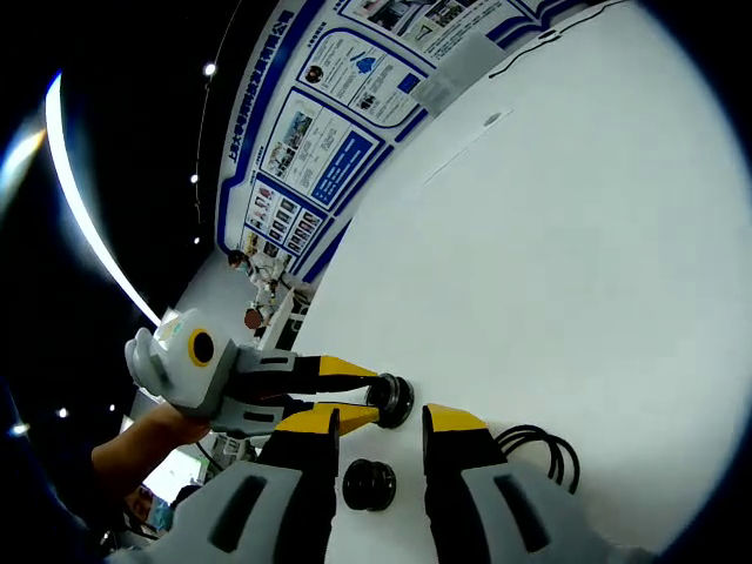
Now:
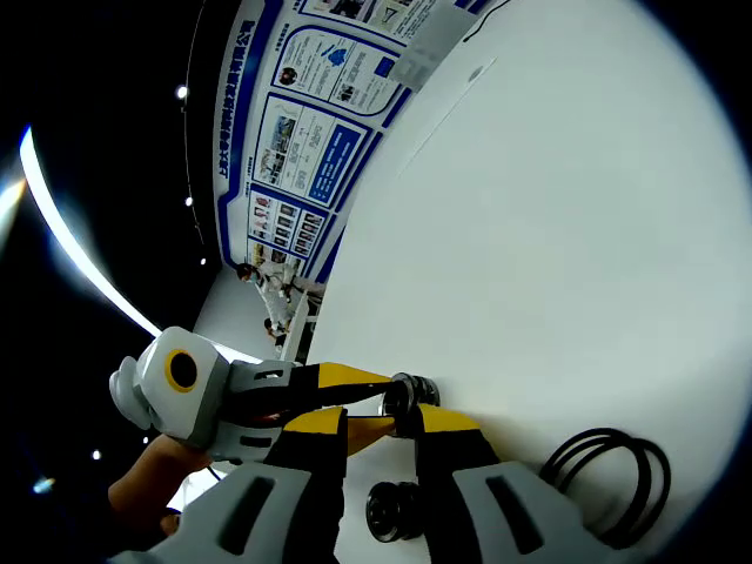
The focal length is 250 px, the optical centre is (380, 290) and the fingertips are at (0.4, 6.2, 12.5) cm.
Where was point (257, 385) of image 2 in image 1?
[263, 369]
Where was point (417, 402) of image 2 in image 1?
[398, 398]
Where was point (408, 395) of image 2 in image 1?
[390, 391]
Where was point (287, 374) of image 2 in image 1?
[291, 361]
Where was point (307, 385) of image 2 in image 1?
[308, 372]
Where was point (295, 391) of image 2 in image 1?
[297, 376]
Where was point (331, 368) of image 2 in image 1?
[330, 360]
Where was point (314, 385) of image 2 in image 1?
[315, 373]
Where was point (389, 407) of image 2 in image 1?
[373, 398]
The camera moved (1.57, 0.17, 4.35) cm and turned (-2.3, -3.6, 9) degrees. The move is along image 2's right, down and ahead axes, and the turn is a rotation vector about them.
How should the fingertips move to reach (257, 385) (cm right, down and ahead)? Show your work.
Same point in image 1: (263, 369)
Lens distortion: too large to triangulate
Estimated depth ≈ 15.1 cm
Right of the camera ≈ -8.6 cm
Down from the camera ≈ 6.7 cm
Offset = (right, down, depth) − fingertips = (-8.6, 6.7, 15.1) − (0.4, 6.2, 12.5) = (-9.0, 0.5, 2.6) cm
Between the fingers? no
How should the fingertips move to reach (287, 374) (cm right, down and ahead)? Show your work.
Same point in image 1: (291, 361)
Lens distortion: too large to triangulate
Estimated depth ≈ 15.9 cm
Right of the camera ≈ -6.6 cm
Down from the camera ≈ 5.8 cm
Offset = (right, down, depth) − fingertips = (-6.6, 5.8, 15.9) − (0.4, 6.2, 12.5) = (-7.0, -0.4, 3.4) cm
Between the fingers? no
